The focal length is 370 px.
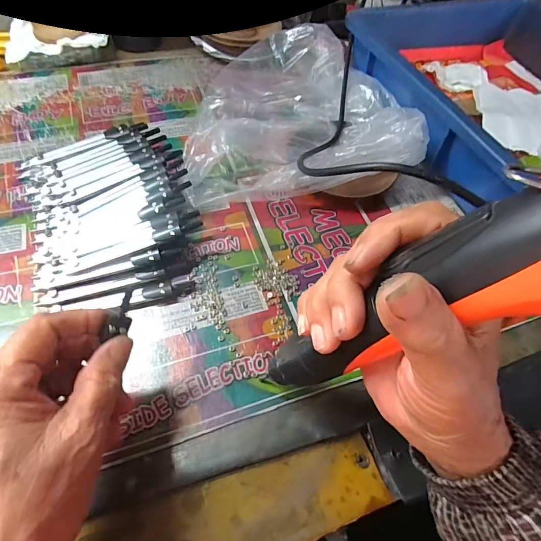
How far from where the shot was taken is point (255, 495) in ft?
0.749

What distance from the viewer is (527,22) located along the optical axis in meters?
0.503

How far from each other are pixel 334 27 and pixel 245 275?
342 mm

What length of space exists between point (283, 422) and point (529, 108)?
47.1cm

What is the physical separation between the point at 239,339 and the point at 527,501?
19.1 cm

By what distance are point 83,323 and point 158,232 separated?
0.112 meters

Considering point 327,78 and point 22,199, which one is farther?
point 327,78

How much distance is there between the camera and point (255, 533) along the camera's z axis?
218 millimetres

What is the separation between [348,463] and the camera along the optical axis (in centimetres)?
24.4

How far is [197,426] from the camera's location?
0.247 meters

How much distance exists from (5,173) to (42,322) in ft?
0.841

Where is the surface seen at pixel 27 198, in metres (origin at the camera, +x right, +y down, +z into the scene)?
(-0.226, -0.067, 0.344)

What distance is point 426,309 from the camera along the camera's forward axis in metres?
0.122

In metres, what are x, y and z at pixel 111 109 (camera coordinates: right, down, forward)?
(-0.182, -0.184, 0.425)

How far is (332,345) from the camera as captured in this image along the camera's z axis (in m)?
0.168

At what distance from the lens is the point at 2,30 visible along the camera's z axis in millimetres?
459

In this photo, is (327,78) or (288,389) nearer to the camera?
(288,389)

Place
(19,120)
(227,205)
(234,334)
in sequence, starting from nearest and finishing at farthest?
(234,334), (227,205), (19,120)

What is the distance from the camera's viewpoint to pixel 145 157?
13.49 inches

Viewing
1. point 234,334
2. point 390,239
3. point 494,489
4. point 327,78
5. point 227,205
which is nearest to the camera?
point 390,239

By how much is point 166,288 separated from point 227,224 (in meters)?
0.089

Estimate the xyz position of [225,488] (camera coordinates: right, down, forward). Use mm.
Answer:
(-28, 136, 231)
